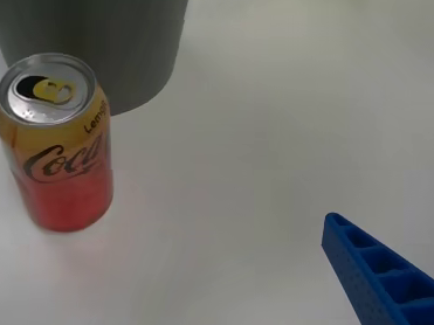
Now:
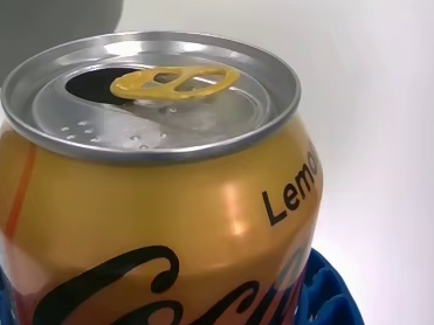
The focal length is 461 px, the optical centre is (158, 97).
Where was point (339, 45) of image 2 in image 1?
[341, 169]
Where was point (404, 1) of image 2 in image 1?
[418, 153]
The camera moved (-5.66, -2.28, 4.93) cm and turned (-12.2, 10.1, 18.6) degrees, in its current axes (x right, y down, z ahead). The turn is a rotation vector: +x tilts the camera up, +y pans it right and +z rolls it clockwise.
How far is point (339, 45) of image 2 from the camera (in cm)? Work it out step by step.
In image 1: (341, 169)
Lens distortion: small
With the camera's turn undone = (341, 169) rotated by (12.2, -10.1, -18.6) degrees = (251, 24)
Shift in x = 251 - 339 = -88 px
Pixels from centre = 251 - 158 = 93 px
Depth = (focal length * move right - pixels from centre * move ahead) / shift = (461 * (-5.66) - 93 * 4.93) / (-88) = (-2609.26 - 458.49) / (-88) = -3067.75 / (-88) = 34.9 cm
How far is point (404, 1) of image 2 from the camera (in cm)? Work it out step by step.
In image 1: (418, 153)
Lens distortion: small
With the camera's turn undone = (418, 153) rotated by (12.2, -10.1, -18.6) degrees = (312, -13)
Shift in x = 312 - 404 = -92 px
Pixels from centre = 312 - 158 = 154 px
Depth = (focal length * move right - pixels from centre * move ahead) / shift = (461 * (-5.66) - 154 * 4.93) / (-92) = (-2609.26 - 759.22) / (-92) = -3368.48 / (-92) = 36.6 cm
